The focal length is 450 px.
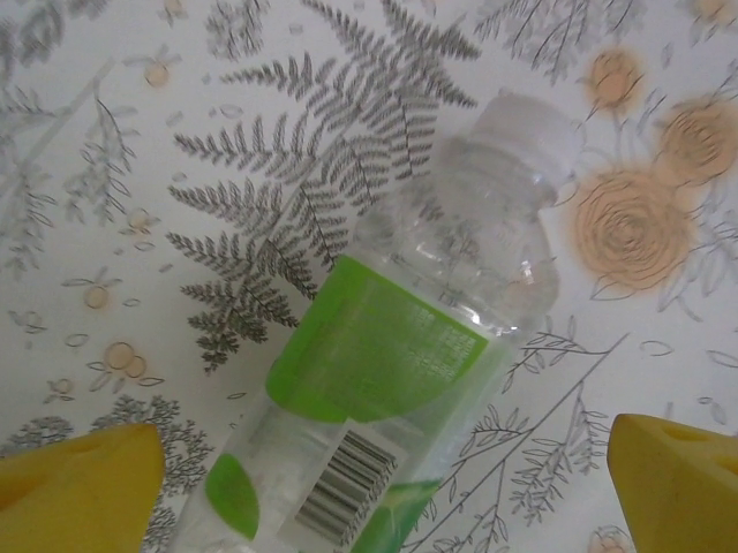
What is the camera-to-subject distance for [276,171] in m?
0.17

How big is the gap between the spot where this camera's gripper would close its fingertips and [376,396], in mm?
14

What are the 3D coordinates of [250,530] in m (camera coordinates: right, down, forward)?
(-0.029, 0.061, 0.107)

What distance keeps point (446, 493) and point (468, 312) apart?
88mm

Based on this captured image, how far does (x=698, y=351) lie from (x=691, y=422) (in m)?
0.03

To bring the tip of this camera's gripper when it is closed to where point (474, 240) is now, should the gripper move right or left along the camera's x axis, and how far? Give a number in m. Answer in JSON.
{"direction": "right", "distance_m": 0.025}

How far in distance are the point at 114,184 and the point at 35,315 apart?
59 mm

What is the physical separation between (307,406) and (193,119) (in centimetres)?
12.4

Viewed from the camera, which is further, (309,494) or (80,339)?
(80,339)

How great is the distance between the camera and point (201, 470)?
0.17 meters

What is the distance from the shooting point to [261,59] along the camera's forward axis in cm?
17.2

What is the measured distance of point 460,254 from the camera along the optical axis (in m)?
0.12

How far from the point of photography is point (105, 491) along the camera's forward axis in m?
0.08

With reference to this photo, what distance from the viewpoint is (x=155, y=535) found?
6.53 inches

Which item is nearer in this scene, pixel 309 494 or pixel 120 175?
pixel 309 494

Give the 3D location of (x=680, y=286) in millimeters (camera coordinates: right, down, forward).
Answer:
(112, 3, 161)

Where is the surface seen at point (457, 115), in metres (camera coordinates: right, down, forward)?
(0.032, -0.060, 0.168)

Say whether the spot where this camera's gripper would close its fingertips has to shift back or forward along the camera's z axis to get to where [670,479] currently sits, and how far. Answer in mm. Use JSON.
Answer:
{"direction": "back", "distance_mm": 20}

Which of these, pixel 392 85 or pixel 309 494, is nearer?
pixel 309 494

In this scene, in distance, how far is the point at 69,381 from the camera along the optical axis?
0.556 ft

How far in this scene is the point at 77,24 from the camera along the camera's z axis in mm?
175

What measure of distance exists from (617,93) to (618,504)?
0.491 feet

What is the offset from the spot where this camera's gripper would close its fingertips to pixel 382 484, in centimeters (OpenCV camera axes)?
(0.0, 1.5, 1.2)

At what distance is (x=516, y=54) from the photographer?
0.17 m

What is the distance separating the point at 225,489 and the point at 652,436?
0.312 ft
